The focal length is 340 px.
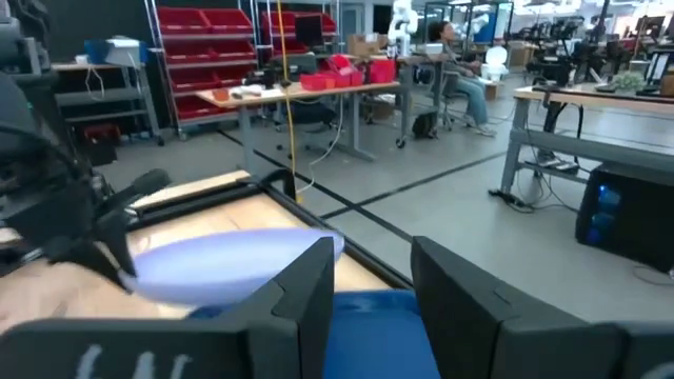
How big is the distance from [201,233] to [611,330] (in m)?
0.70

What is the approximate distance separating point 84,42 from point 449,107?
13.597ft

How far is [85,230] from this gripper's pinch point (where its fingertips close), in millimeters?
321

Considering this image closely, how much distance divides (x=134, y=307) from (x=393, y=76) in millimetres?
3237

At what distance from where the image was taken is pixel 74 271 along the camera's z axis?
56.2 cm

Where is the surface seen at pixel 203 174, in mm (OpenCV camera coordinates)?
(-1271, -161, 3187)

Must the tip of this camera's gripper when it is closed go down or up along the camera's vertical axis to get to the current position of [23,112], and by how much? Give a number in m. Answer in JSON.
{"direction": "up", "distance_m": 0.077}

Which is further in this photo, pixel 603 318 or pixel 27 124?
pixel 603 318

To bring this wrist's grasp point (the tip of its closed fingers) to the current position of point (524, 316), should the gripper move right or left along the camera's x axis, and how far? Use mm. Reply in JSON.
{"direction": "right", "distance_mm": 21}

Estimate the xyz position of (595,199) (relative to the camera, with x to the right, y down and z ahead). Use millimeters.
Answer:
(1514, 48, 1984)

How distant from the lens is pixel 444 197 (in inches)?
106.81

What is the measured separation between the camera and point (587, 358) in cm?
3.9

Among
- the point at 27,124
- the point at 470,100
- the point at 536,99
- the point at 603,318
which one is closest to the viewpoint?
the point at 27,124

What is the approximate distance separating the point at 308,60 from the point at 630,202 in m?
2.80

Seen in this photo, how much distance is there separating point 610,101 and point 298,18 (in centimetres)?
333.0

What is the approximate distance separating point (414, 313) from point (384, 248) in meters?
1.65

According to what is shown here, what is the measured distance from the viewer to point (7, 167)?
28.6cm

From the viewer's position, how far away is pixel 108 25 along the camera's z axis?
11.548 ft

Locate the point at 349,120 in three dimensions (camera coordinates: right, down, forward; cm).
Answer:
(11.0, -76.5, 367.6)

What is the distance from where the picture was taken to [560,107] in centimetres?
255.1

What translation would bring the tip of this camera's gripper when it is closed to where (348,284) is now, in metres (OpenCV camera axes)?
(0.004, 0.127, 0.418)

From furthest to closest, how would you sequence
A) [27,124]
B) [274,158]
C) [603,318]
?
[274,158] > [603,318] > [27,124]

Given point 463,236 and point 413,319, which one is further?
point 463,236

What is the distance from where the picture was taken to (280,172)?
0.85 m

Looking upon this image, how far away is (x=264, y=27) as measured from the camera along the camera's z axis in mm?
4552

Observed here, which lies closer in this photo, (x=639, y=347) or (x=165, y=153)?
(x=639, y=347)

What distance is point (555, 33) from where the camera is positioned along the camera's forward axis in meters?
4.85
